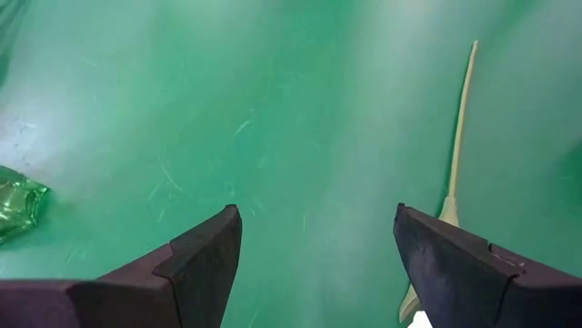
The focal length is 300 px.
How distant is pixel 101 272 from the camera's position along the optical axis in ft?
0.703

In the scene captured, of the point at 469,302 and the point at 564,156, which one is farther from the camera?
the point at 564,156

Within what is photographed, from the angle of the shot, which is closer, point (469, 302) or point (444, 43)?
point (469, 302)

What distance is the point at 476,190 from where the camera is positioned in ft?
0.802

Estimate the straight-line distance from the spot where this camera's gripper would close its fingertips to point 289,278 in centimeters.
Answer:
12.2

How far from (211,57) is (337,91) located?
0.447 feet

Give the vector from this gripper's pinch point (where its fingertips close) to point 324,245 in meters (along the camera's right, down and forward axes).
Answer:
(0.013, 0.041, 0.115)

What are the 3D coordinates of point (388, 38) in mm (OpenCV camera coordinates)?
(104, -140, 320)

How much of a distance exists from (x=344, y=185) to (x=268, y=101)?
10.8 cm

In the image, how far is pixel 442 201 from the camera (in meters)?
0.240

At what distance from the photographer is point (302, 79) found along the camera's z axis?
294 millimetres

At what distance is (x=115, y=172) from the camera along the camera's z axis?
0.249 metres

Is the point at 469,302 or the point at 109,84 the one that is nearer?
the point at 469,302

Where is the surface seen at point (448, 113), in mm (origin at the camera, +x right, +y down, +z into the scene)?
(148, -51, 279)

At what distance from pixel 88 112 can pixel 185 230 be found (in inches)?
6.13

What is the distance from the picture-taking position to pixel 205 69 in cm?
29.9

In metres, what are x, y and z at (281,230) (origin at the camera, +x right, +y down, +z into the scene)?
(-0.009, 0.050, 0.229)

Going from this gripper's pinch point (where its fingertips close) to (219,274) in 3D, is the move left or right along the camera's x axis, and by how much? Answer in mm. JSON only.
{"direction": "left", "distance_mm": 31}

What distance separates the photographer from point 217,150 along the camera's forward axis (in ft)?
0.848

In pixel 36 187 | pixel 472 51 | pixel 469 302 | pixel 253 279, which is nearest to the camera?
pixel 469 302

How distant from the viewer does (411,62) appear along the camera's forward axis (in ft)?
1.002

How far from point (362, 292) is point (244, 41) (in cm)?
26.9

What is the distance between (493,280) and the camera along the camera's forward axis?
0.199 ft

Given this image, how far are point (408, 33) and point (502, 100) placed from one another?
0.393 feet

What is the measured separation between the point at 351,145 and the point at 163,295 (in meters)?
0.226

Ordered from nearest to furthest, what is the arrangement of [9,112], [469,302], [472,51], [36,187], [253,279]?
[469,302] → [253,279] → [36,187] → [9,112] → [472,51]

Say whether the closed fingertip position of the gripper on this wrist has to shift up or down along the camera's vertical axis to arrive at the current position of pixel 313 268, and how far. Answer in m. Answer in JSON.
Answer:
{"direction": "down", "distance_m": 0.056}
